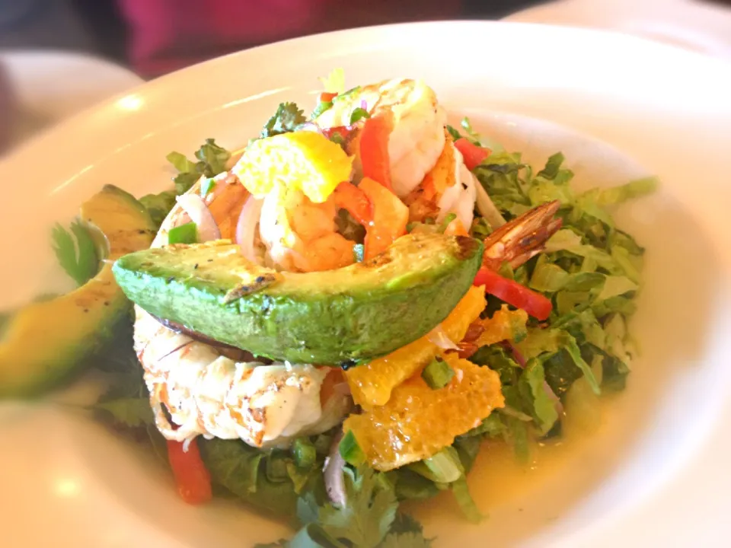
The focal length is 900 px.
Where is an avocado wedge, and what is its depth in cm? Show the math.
Location: (305, 298)
Endpoints: (129, 295), (467, 289)
Size in pixels = sqrt((467 - 129)**2 + (295 - 289)**2) = 338 px
Real size ~ 8.0 cm
Depth = focal length * real size / size in pixels = 900 * 8.0 / 338 = 21.3 cm
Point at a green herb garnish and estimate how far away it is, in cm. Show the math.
Location: (76, 252)
Endpoints: (58, 224), (87, 281)
Size in pixels = sqrt((87 - 58)**2 + (281 - 224)**2) = 64 px
Real size ~ 2.2 cm
Depth = focal length * real size / size in pixels = 900 * 2.2 / 64 = 30.9 cm
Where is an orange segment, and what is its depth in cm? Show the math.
Location: (426, 415)
Endpoints: (361, 447), (499, 379)
Size in pixels = sqrt((499 - 361)**2 + (447 - 379)**2) = 154 px
Real size ~ 4.1 cm
Depth = focal length * real size / size in pixels = 900 * 4.1 / 154 = 24.0 cm
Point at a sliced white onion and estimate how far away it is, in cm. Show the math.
Location: (335, 474)
Endpoints: (335, 436), (337, 505)
Size in pixels = sqrt((337 - 335)**2 + (505 - 436)**2) = 69 px
Real size ~ 1.9 cm
Depth = focal length * real size / size in pixels = 900 * 1.9 / 69 = 24.8 cm
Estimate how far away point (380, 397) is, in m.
0.236
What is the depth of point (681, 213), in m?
0.286
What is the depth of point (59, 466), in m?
0.250
